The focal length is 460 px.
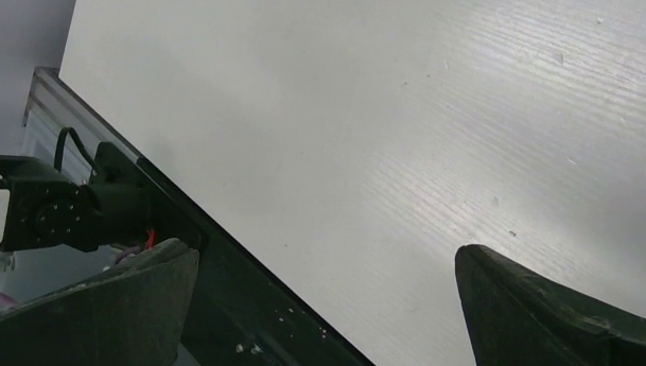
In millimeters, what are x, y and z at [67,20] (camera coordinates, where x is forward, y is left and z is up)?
(618, 341, 217)

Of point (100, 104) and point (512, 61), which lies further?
point (100, 104)

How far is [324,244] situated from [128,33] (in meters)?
0.33

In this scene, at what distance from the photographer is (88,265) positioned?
57.5cm

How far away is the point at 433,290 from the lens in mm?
317

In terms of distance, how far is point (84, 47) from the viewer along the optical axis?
1.850ft

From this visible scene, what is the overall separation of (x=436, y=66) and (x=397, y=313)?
0.18 metres

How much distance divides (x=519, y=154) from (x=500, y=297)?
193 mm

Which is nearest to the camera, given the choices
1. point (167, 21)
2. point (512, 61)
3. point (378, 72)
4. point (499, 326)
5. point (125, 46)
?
point (499, 326)

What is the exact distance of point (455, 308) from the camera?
308mm

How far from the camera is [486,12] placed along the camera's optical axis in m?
0.29

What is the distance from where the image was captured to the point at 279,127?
392 mm

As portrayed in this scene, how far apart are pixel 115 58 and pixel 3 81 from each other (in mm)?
206

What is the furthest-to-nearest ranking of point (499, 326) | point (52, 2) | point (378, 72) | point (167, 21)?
point (52, 2) > point (167, 21) > point (378, 72) > point (499, 326)

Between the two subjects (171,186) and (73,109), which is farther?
(73,109)

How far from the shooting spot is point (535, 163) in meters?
0.28

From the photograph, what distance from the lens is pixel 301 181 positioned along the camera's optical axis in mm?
381

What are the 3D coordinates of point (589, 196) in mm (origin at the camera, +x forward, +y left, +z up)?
(261, -155, -8)

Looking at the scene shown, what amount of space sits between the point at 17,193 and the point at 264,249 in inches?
8.05

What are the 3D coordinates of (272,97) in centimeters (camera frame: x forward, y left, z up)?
(39.5, 4.3, 7.3)

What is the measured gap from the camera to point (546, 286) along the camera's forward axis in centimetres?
10.2

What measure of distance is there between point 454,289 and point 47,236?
13.35 inches

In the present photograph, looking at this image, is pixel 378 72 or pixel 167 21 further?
pixel 167 21
